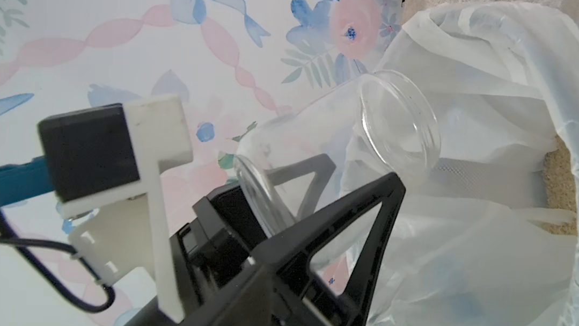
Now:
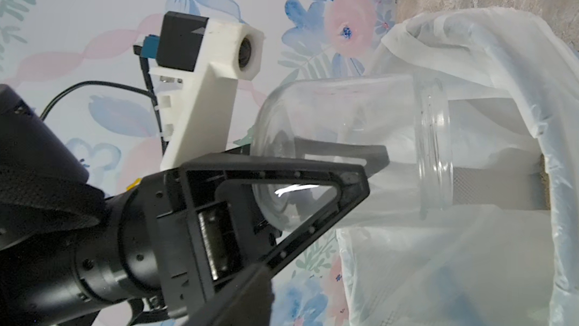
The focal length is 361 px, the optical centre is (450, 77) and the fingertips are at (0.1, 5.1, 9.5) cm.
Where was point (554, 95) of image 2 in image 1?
out of view
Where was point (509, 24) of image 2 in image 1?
[537, 20]
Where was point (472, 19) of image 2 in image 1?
[501, 11]
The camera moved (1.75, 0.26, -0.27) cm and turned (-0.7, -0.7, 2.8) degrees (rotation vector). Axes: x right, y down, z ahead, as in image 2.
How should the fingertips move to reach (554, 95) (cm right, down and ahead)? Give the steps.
Match in image 1: out of view, so can't triangulate
Estimated depth ≈ 18.8 cm
Right of the camera = (x - centre x) × depth / focal length = (554 - 450) × 18.8 / 361 = 5.4 cm
Down from the camera = (y - centre y) × depth / focal length = (95 - 77) × 18.8 / 361 = 0.9 cm
Offset = (right, down, depth) - fingertips = (5.4, 0.9, 18.8) - (0.1, 5.1, 9.5) = (5.3, -4.2, 9.3) cm
Is that point where the fingertips would close? no
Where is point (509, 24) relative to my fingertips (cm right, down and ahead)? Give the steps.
Match in image 1: (537, 20)
Lens distortion: small
Corrected for the turn = (537, 20) rotated by (0.7, 0.7, -2.8) degrees = (539, 11)
Disparity in x = 539 - 509 = 30 px
Pixels from centre = 539 - 450 = 89 px
Depth = (focal length × move right - pixels from centre × move ahead) / disparity = (361 × 1.75 - 89 × (-0.27)) / 30 = (631.75 - (-24.03)) / 30 = 655.78 / 30 = 21.9 cm
Right of the camera ≈ 3.6 cm
Down from the camera ≈ -3.0 cm
Offset = (right, down, depth) - fingertips = (3.6, -3.0, 21.9) - (0.1, 5.1, 9.5) = (3.5, -8.1, 12.4) cm
Is that point where the fingertips would close? no
